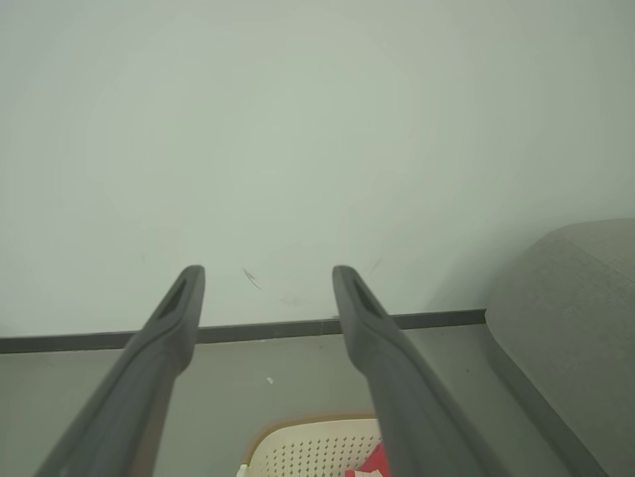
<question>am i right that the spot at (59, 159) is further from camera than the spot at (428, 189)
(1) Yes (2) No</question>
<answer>2</answer>
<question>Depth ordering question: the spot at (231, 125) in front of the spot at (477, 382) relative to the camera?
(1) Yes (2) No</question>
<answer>1</answer>
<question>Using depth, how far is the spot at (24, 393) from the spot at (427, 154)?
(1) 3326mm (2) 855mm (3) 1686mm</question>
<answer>2</answer>
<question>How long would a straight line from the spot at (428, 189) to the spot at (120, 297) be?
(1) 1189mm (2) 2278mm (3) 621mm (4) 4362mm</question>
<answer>3</answer>
